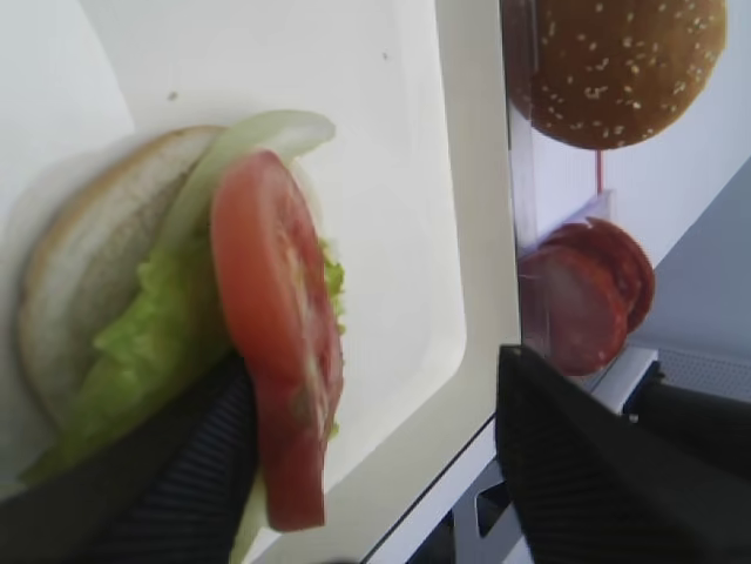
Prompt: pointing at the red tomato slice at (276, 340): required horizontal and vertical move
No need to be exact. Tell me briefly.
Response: Roughly 20 millimeters to the left and 17 millimeters up.

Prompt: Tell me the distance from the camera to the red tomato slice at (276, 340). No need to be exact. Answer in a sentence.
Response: The depth is 106 millimeters.

